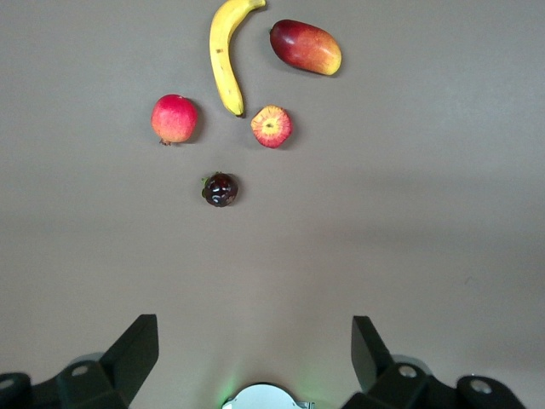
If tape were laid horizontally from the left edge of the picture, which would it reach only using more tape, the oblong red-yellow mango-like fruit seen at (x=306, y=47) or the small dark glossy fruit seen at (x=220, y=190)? the oblong red-yellow mango-like fruit
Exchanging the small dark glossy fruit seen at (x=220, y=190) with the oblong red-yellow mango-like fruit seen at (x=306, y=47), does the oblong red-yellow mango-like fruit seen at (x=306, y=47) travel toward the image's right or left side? left
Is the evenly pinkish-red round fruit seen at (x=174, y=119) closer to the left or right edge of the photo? left
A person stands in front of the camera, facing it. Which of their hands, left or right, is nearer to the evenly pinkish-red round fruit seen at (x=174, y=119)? right
